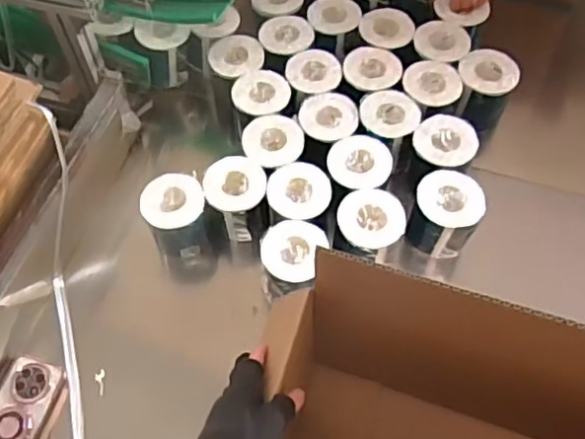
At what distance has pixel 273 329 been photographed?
643 mm

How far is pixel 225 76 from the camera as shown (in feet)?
3.490

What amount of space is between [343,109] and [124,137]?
0.382m

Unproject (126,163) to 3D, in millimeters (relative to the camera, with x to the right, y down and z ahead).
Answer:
(-306, -104, 1135)

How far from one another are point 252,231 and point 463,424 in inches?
16.56

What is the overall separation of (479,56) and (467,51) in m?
0.023

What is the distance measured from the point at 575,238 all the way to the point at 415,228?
0.423m

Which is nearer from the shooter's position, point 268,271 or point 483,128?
point 268,271

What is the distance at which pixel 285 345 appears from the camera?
598 millimetres

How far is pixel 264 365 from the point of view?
606 millimetres

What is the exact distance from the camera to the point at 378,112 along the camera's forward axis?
1.014 metres

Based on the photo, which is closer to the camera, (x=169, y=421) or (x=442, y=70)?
(x=169, y=421)

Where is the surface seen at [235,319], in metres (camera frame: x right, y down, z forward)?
(-0.099, 0.171, 1.077)

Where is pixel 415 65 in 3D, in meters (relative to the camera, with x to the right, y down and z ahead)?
(0.211, -0.265, 1.083)

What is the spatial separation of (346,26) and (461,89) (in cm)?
23.7

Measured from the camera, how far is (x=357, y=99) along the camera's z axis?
3.382 ft

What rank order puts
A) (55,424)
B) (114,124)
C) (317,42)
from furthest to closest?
1. (317,42)
2. (114,124)
3. (55,424)

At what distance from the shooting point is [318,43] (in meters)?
1.130

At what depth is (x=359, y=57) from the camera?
106.8 cm

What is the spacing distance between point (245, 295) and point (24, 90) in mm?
486

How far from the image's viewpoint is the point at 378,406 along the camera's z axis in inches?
34.38

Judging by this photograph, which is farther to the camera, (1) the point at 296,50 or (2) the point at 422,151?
(1) the point at 296,50

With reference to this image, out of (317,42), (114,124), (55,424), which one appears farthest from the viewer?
(317,42)
